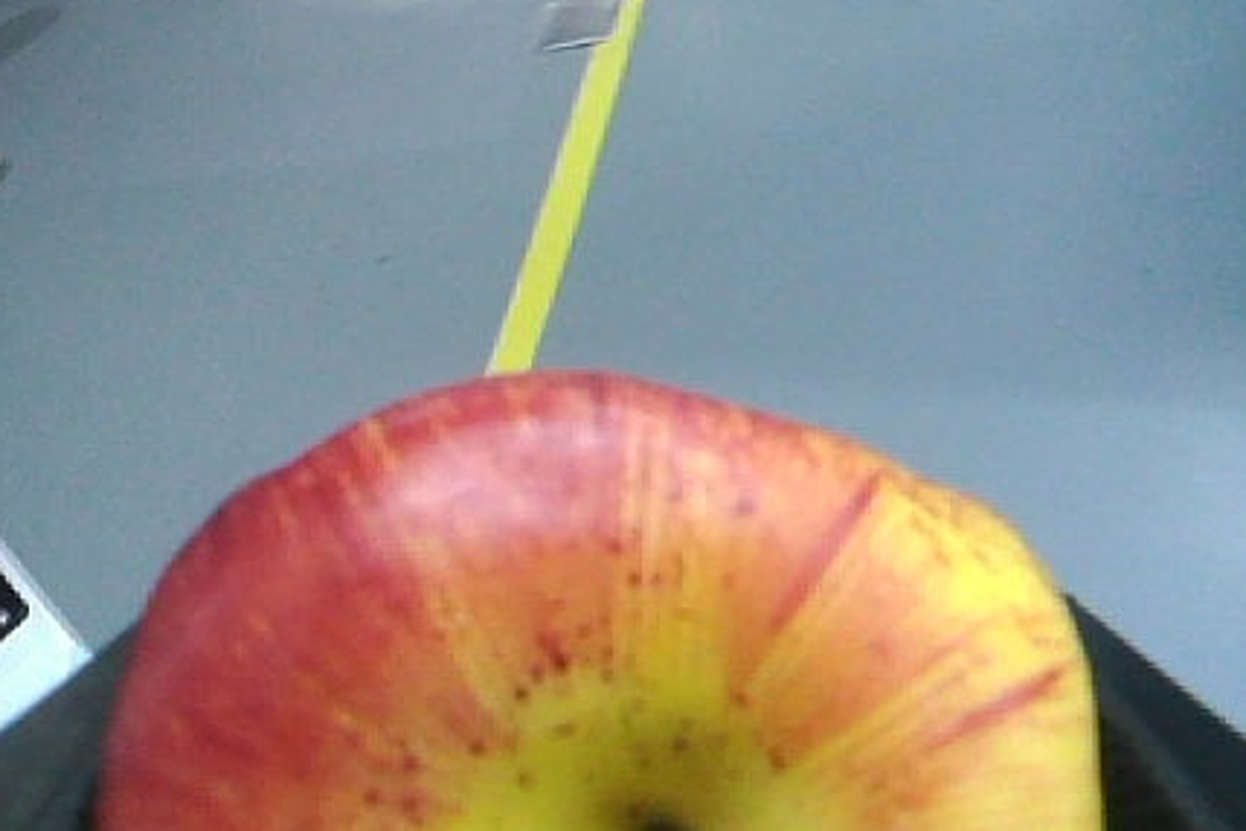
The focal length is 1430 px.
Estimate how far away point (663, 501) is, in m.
0.091
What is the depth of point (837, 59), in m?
1.863
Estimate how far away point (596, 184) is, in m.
1.862
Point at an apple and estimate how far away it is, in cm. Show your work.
Pixel: (611, 756)
Edge pixels: (114, 722), (1093, 722)
Size in the image = 1093 - 114 = 979 px
True size ~ 6.2 cm
Distance = focal length * true size / size in the image = 1430 * 6.2 / 979 = 9.1 cm
